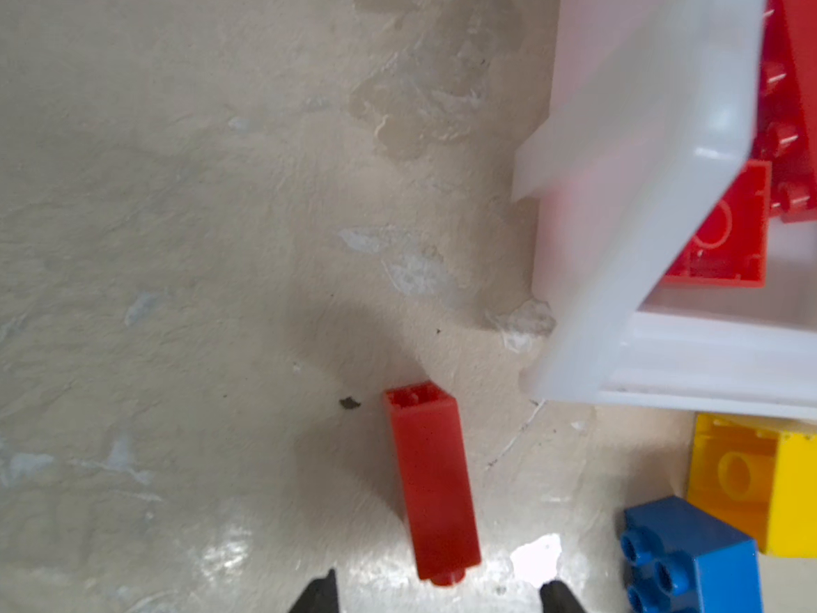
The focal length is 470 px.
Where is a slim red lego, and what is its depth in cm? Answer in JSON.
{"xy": [433, 481], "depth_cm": 10.8}
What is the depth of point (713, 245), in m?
0.13
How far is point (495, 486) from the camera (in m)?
0.14
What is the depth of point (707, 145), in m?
0.07
